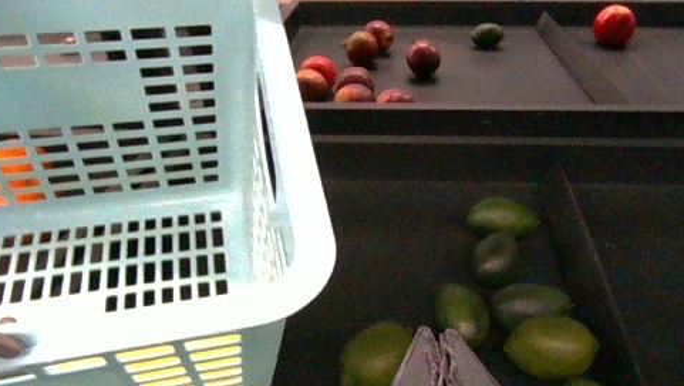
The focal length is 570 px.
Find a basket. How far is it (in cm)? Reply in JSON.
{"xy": [131, 215], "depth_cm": 48.1}
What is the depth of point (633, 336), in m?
0.634
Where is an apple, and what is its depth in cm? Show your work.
Position in the image: (615, 22)
Edges: (614, 4), (614, 47)
Size in pixels = 47 - 4 = 43 px
True size ≈ 10.2 cm
Distance from the camera = focal length × true size / size in pixels = 570 × 10.2 / 43 = 135.2 cm
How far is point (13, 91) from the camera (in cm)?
40.0
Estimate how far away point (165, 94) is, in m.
0.429
